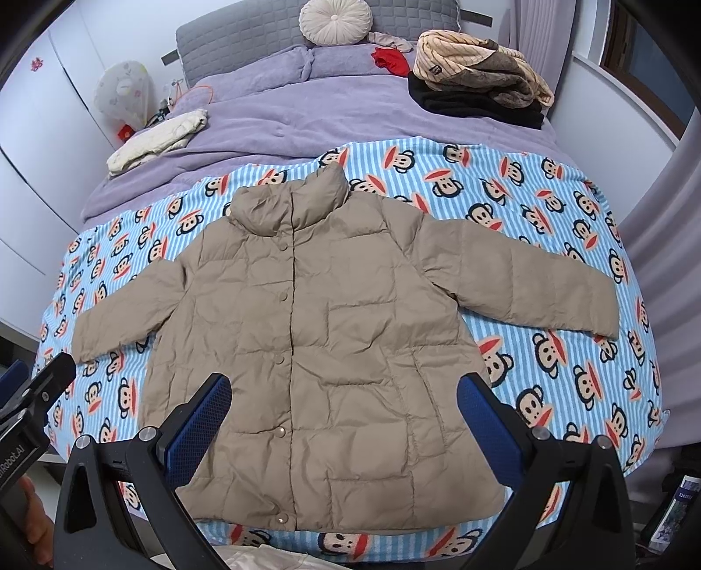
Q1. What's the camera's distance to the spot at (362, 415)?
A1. The camera is 31.6 centimeters from the spot at (362, 415).

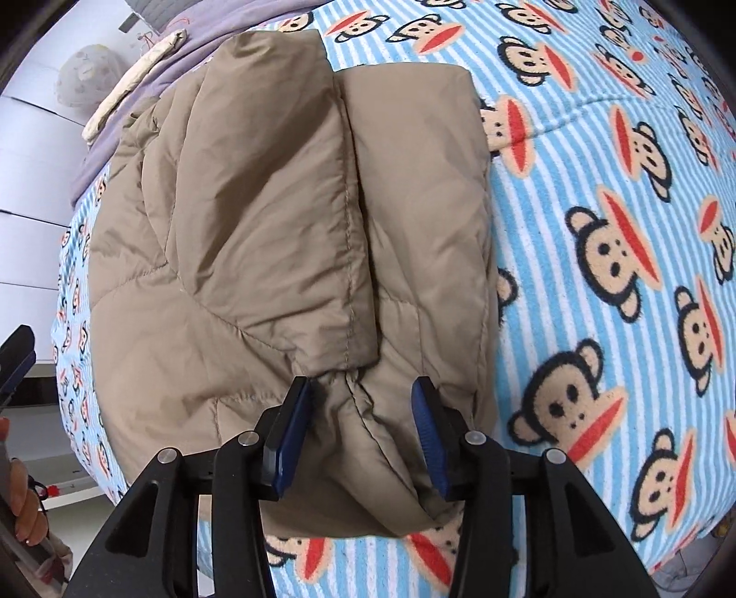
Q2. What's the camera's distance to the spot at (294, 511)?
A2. The camera is 8.7 centimeters from the spot at (294, 511).

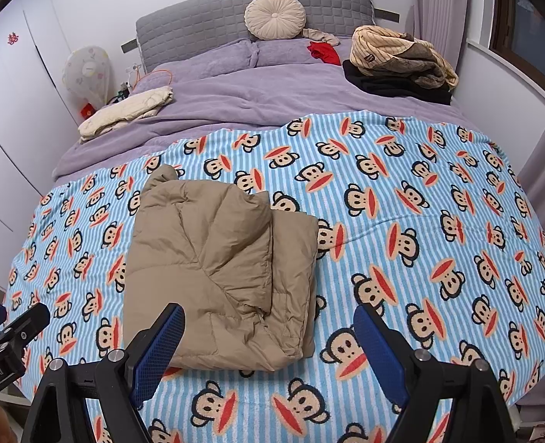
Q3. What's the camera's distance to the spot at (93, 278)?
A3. The camera is 41.8 centimeters from the spot at (93, 278).

